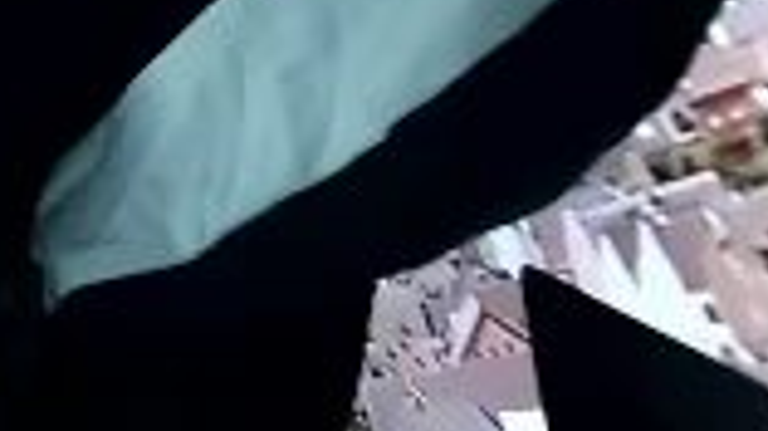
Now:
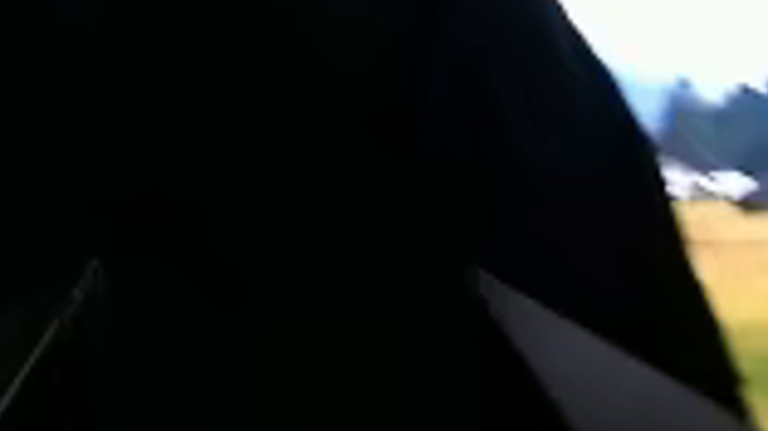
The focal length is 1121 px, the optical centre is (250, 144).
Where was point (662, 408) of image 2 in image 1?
on the gripper
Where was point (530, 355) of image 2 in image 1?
on the gripper
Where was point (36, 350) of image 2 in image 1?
on the gripper
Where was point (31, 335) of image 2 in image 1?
on the gripper
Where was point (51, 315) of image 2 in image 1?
on the gripper
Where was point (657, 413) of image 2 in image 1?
on the gripper
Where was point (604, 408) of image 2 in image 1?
on the gripper
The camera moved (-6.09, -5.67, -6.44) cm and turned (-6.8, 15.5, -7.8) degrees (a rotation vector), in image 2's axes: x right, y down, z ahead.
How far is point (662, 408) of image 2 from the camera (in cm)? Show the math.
In image 1: it moves with the camera, so can't triangulate
Depth ~ 14.4 cm
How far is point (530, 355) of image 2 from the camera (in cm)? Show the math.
In image 1: it moves with the camera, so can't triangulate
Depth ~ 16.9 cm
